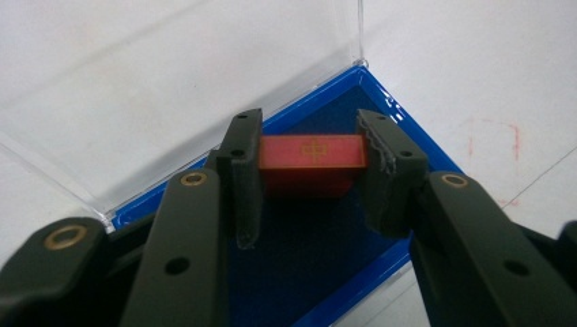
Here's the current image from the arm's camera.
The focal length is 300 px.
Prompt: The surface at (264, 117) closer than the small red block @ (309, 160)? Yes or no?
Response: No.

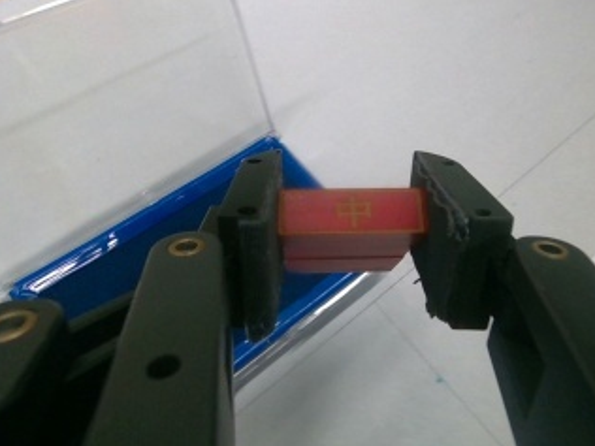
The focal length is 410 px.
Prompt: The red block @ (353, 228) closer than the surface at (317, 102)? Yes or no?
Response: Yes.

